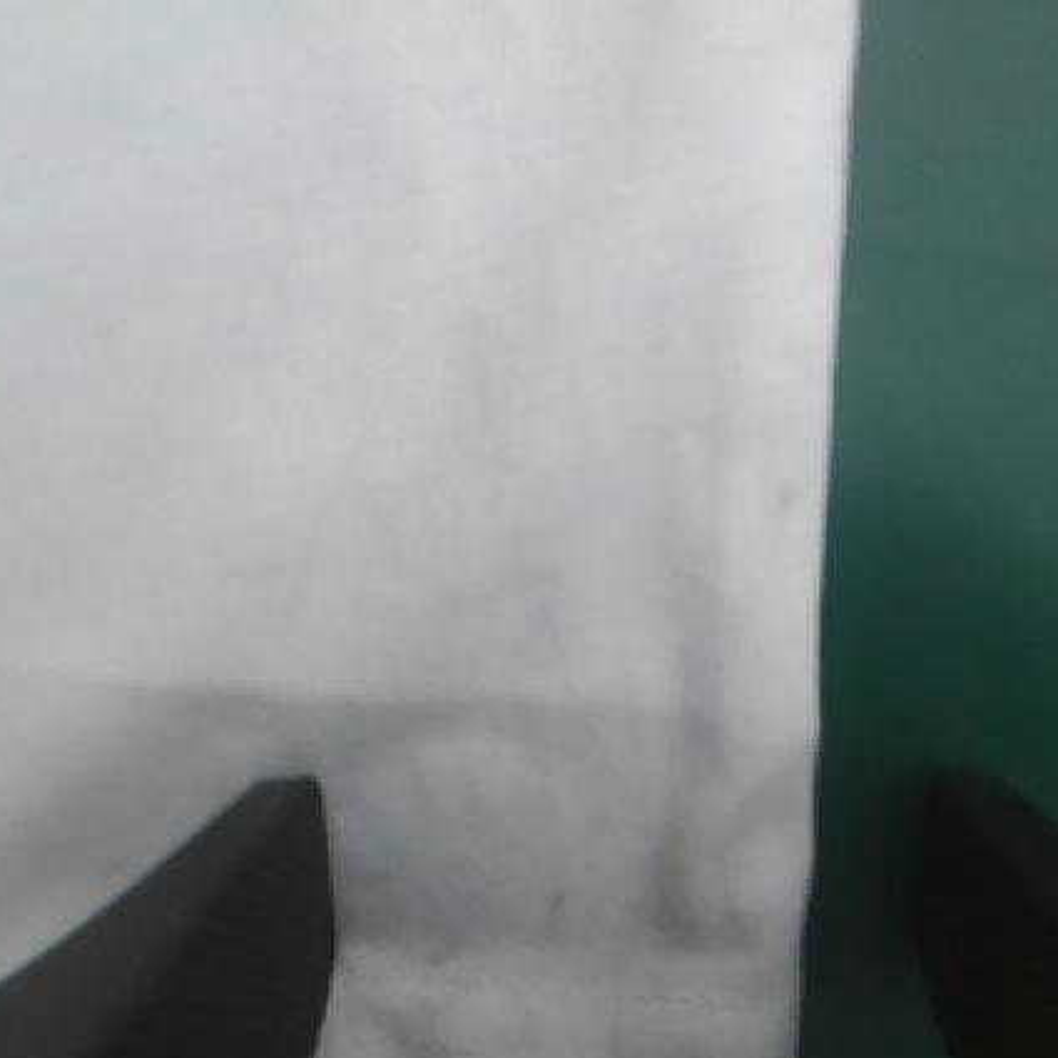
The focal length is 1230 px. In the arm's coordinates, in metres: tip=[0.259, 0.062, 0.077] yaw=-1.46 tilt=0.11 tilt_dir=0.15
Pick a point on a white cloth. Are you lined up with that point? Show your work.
White cloth: pixel (319, 384)
Spot straight below the gripper: (616, 862)
Offset right in the picture ≈ -0.027 m
Offset up in the picture ≈ 0.047 m
Picture right, in the arm's axes = (cos(yaw), sin(yaw)) = (cos(-1.46), sin(-1.46)) = (0.111, -0.994)
Picture up, in the arm's axes = (-sin(yaw), cos(yaw)) = (0.994, 0.111)
Move = offset right × picture right + offset up × picture up = -0.027 × (0.111, -0.994) + 0.047 × (0.994, 0.111) = (0.044, 0.032) m
New position = tip + move = (0.259, 0.062) + (0.044, 0.032) = (0.303, 0.094) m
Length of the move = √(0.044² + 0.032²) = 0.054 m
Lined up (within 0.02 m)? 0.054 ≥ 0.02, so no
